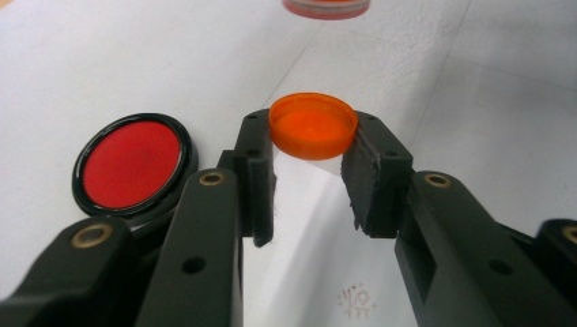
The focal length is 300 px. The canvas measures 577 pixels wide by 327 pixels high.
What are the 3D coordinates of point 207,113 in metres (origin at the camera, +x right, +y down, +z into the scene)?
(-0.053, -0.033, 0.194)

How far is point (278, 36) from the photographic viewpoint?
0.226m

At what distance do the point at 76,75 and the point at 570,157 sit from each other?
32.6cm

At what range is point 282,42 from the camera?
221 millimetres

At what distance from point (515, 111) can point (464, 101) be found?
2.8 cm

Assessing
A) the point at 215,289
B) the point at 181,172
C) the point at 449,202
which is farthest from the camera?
the point at 181,172

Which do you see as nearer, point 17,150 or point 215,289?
point 215,289

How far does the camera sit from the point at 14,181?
182 millimetres

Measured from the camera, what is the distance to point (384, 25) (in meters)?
0.221

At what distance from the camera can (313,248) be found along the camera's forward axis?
0.474ft

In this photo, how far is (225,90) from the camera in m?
0.203

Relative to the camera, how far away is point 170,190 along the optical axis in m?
0.154

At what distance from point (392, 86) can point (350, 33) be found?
0.195 feet

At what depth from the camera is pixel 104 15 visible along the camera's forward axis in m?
0.263

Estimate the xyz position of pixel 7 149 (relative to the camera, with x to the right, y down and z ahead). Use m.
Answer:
(-0.187, -0.010, 0.195)

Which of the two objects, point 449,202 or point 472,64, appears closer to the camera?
point 449,202

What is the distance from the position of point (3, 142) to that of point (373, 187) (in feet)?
0.811

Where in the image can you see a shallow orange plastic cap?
(313,124)
